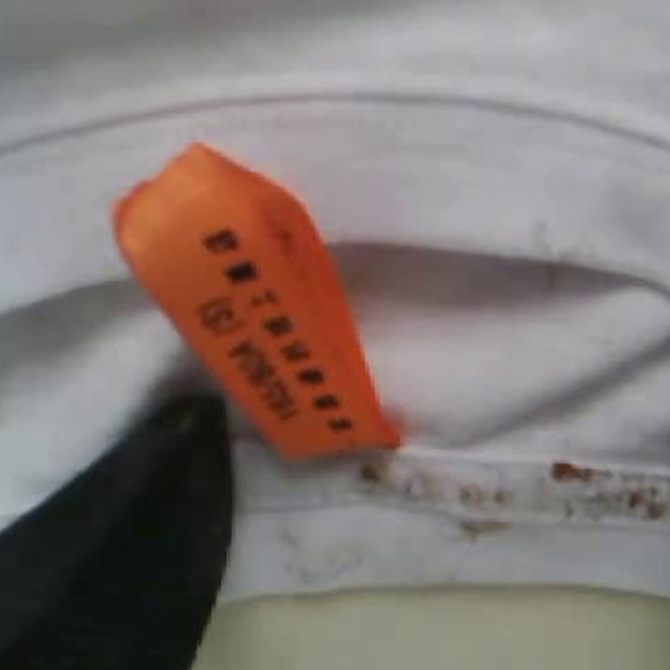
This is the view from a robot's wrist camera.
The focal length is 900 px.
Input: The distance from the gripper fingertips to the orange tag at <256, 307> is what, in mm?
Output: 40 mm.
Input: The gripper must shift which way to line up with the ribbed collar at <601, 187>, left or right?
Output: Right.
